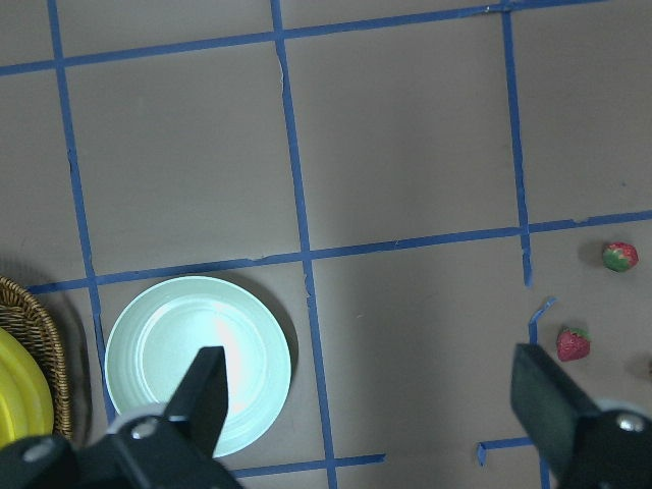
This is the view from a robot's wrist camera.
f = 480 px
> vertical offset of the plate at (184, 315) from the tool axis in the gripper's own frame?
11.4 centimeters down
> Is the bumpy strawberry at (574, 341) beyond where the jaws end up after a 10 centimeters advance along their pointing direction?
yep
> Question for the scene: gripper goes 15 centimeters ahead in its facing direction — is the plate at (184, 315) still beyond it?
yep
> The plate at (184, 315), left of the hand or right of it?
left
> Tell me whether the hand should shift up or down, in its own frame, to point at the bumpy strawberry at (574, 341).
down
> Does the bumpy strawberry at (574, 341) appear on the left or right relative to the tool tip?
right
